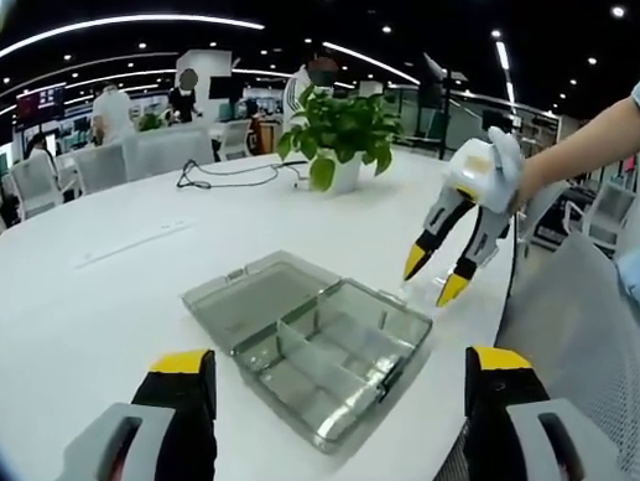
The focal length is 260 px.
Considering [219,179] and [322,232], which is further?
[219,179]

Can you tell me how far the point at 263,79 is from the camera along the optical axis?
4.66 metres

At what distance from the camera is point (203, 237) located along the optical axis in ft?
1.53

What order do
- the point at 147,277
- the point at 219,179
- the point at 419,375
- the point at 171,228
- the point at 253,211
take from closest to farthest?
the point at 419,375 → the point at 147,277 → the point at 171,228 → the point at 253,211 → the point at 219,179

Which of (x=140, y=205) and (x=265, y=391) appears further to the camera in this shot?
(x=140, y=205)

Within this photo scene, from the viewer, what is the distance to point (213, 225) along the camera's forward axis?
51.8cm

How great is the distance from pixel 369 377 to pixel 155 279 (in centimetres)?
32.7

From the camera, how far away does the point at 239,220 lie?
0.54 metres

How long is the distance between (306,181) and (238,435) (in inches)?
29.64

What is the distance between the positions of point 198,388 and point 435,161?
177.7cm

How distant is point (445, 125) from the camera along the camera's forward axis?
1.80 metres

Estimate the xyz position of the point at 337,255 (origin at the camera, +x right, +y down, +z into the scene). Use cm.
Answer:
(2.9, 2.6, 43.5)

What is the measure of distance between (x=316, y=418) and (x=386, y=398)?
69mm

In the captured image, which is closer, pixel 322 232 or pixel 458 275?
pixel 458 275

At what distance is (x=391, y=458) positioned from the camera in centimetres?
15.1

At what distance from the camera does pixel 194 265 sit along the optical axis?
0.38 metres

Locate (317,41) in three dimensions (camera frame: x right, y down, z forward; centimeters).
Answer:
(-12.3, -382.0, 397.9)

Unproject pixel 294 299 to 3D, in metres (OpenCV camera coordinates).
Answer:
(-0.030, 0.067, 0.294)

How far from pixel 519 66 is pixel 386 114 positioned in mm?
4808

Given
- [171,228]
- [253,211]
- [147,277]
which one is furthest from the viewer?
[253,211]

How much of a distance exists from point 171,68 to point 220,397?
20.262 ft

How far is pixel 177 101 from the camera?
2.90 m

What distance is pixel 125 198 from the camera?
2.154ft
